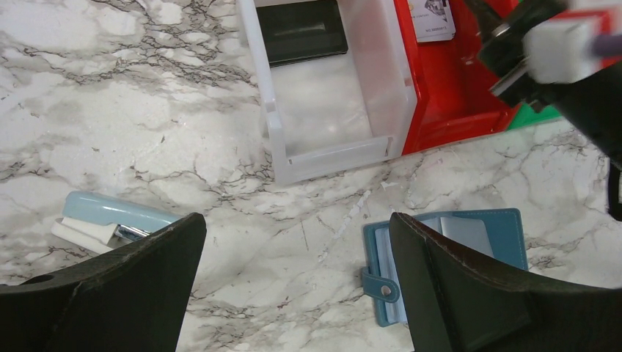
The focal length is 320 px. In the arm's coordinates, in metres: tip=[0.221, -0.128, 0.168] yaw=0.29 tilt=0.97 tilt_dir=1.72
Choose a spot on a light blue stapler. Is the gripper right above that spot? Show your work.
Light blue stapler: at (102, 223)
Spot straight below the gripper: (271, 212)
Offset right in the image ≈ -0.135 m
Offset up in the image ≈ -0.007 m
Image right, in the arm's axes = (cos(yaw), sin(yaw)) = (cos(0.29), sin(0.29)) = (0.958, 0.286)
Image up, in the arm's axes = (-sin(yaw), cos(yaw)) = (-0.286, 0.958)
Move = offset right * image right + offset up * image up = -0.135 * (0.958, 0.286) + (-0.007) * (-0.286, 0.958) = (-0.127, -0.045) m
Target = tip + move = (0.221, -0.128) + (-0.127, -0.045) = (0.094, -0.173) m
Length of the move = sqrt((-0.127)^2 + (-0.045)^2) = 0.135 m
Lined up (within 0.02 m)? 0.135 >= 0.02, so no
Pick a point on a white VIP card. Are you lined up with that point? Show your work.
White VIP card: at (424, 14)
Spot straight below the gripper: (271, 212)
Offset right in the image ≈ 0.154 m
Offset up in the image ≈ 0.205 m
Image right, in the arm's axes = (cos(yaw), sin(yaw)) = (cos(0.29), sin(0.29)) = (0.958, 0.286)
Image up, in the arm's axes = (-sin(yaw), cos(yaw)) = (-0.286, 0.958)
Move = offset right * image right + offset up * image up = 0.154 * (0.958, 0.286) + 0.205 * (-0.286, 0.958) = (0.089, 0.240) m
Target = tip + move = (0.221, -0.128) + (0.089, 0.240) = (0.310, 0.112) m
Length of the move = sqrt(0.089^2 + 0.240^2) = 0.256 m
Lined up (within 0.02 m)? 0.256 >= 0.02, so no
